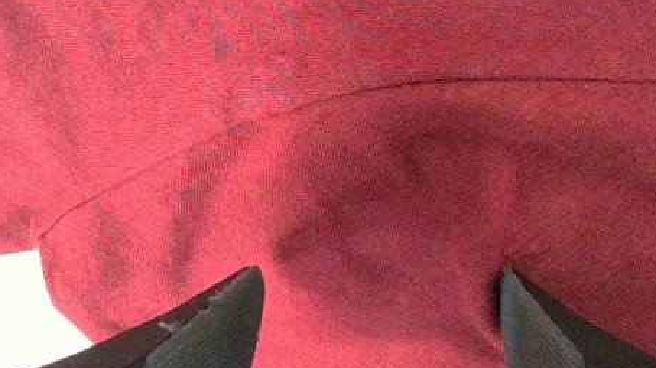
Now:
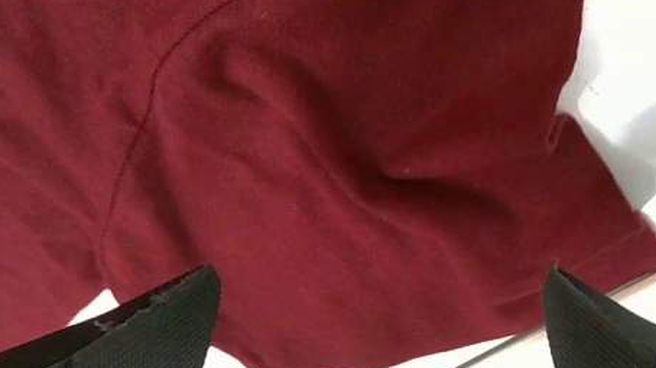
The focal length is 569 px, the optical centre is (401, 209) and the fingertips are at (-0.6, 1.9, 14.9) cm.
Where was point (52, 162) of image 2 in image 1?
[61, 93]
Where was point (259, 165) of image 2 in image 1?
[351, 236]
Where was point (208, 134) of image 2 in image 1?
[324, 182]
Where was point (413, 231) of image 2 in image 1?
out of view
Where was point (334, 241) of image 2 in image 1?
[364, 339]
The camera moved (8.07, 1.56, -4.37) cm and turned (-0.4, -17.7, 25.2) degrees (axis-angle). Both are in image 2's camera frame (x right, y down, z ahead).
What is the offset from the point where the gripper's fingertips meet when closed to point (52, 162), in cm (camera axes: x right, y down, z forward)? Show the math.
Same point in image 1: (61, 93)
Lens distortion: small
Corrected for the turn = (61, 93) rotated by (0.4, 17.7, -25.2) degrees = (248, 205)
Shift in x = 248 - 52 = 196 px
Pixels from centre = 248 - 401 = -153 px
Depth = (focal length * move right - pixels from centre * move ahead) / shift = (569 * 8.07 - (-153) * (-4.37)) / 196 = (4591.83 - 668.61) / 196 = 3923.22 / 196 = 20.0 cm
Right of the camera = (x - centre x) * depth / focal length = (52 - 401) * 20.0 / 569 = -12.3 cm
Down from the camera = (y - centre y) * depth / focal length = (162 - 209) * 20.0 / 569 = -1.7 cm
Offset = (right, down, depth) - fingertips = (-12.3, -1.7, 20.0) - (-0.6, 1.9, 14.9) = (-11.7, -3.6, 5.1) cm
If I closed now, would that point be between the fingertips? no
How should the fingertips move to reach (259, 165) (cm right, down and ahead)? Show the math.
Same point in image 1: (351, 236)
Lens distortion: small
Corrected for the turn = (351, 236) rotated by (0.4, 17.7, -25.2) degrees = (539, 213)
Shift in x = 539 - 259 = 280 px
Pixels from centre = 539 - 401 = 138 px
Depth = (focal length * move right - pixels from centre * move ahead) / shift = (569 * 8.07 - 138 * (-4.37)) / 280 = (4591.83 - (-603.06)) / 280 = 5194.89 / 280 = 18.6 cm
Right of the camera = (x - centre x) * depth / focal length = (259 - 401) * 18.6 / 569 = -4.6 cm
Down from the camera = (y - centre y) * depth / focal length = (165 - 209) * 18.6 / 569 = -1.4 cm
Offset = (right, down, depth) - fingertips = (-4.6, -1.4, 18.6) - (-0.6, 1.9, 14.9) = (-4.0, -3.3, 3.7) cm
If I closed now, would that point be between the fingertips? no
